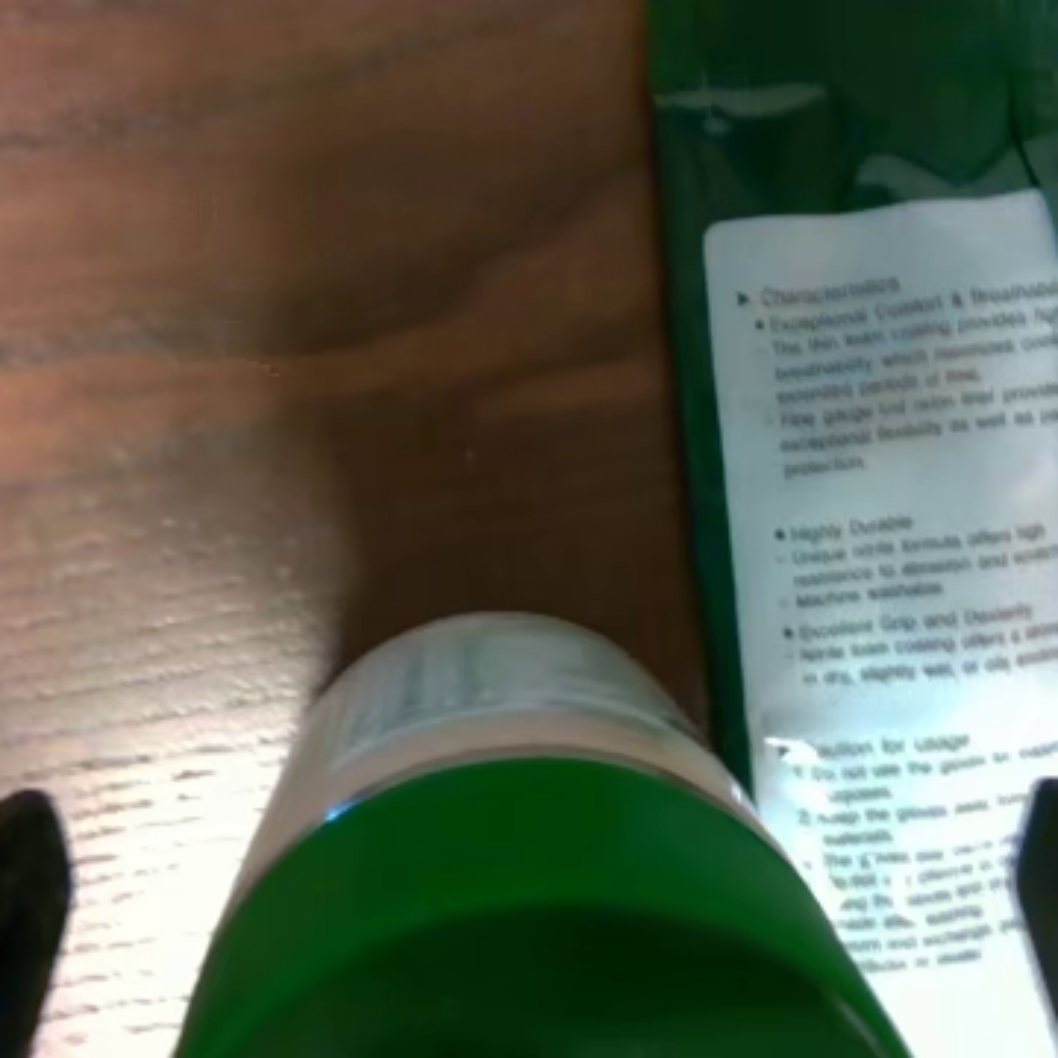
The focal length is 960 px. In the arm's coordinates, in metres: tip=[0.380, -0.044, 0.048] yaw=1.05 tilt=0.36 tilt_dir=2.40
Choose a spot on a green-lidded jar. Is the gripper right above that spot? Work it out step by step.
Green-lidded jar: at (518, 891)
Spot straight below the gripper: (524, 874)
Error right in the picture ~ -0.003 m
Error up in the picture ~ 0.011 m
Picture right, in the arm's axes = (cos(yaw), sin(yaw)) = (cos(1.05), sin(1.05)) = (0.498, 0.867)
Picture up, in the arm's axes = (-sin(yaw), cos(yaw)) = (-0.867, 0.498)
Move = error right * picture right + error up * picture up = -0.003 * (0.498, 0.867) + 0.011 * (-0.867, 0.498) = (-0.011, 0.003) m
Goal = tip + move = (0.380, -0.044) + (-0.011, 0.003) = (0.369, -0.041) m
Length of the move = sqrt((-0.011)**2 + 0.003**2) = 0.011 m
Lined up (within 0.02 m)? 0.011 < 0.02, so yes
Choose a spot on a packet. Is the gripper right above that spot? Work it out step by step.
Packet: at (859, 221)
Spot straight below the gripper: (524, 874)
Error right in the picture ~ 0.054 m
Error up in the picture ~ 0.077 m
Picture right, in the arm's axes = (cos(yaw), sin(yaw)) = (cos(1.05), sin(1.05)) = (0.498, 0.867)
Picture up, in the arm's axes = (-sin(yaw), cos(yaw)) = (-0.867, 0.498)
Move = error right * picture right + error up * picture up = 0.054 * (0.498, 0.867) + 0.077 * (-0.867, 0.498) = (-0.040, 0.085) m
Goal = tip + move = (0.380, -0.044) + (-0.040, 0.085) = (0.340, 0.041) m
Length of the move = sqrt((-0.040)**2 + 0.085**2) = 0.094 m
Lined up (within 0.02 m)? 0.094 >= 0.02, so no
